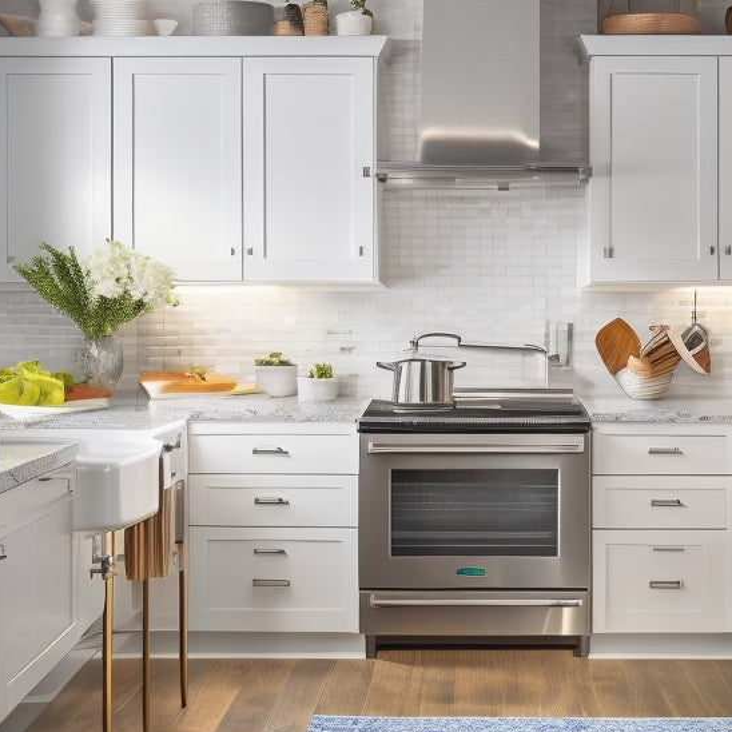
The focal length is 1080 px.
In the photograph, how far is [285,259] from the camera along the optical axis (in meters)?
4.20

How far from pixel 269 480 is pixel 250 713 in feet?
2.83

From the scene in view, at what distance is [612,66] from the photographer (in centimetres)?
416

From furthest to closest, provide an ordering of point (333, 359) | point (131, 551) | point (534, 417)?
1. point (333, 359)
2. point (534, 417)
3. point (131, 551)

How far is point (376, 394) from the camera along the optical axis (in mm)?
4571

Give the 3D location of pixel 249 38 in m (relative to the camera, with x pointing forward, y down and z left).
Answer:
(4.18, -1.27, 0.45)

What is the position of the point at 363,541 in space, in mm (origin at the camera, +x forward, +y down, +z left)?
(3869, 624, 7)

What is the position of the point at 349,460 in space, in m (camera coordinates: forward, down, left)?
(3.89, 0.34, 0.06)

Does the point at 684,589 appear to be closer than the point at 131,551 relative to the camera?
No

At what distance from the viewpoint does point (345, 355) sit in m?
4.57

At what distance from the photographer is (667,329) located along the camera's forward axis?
4310 mm

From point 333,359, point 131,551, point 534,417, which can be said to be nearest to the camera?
point 131,551

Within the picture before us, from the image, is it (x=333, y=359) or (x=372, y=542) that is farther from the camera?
(x=333, y=359)

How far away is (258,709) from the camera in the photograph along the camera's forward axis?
11.1 ft

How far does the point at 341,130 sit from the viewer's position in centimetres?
418

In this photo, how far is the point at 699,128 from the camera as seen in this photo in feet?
13.7

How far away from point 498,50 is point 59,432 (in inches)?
84.7

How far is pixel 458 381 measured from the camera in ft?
14.9

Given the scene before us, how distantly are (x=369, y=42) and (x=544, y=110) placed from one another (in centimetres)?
83

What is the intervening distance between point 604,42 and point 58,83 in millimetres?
2129

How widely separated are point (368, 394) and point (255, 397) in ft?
1.71

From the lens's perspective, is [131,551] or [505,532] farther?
[505,532]

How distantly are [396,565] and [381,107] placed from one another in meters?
1.83
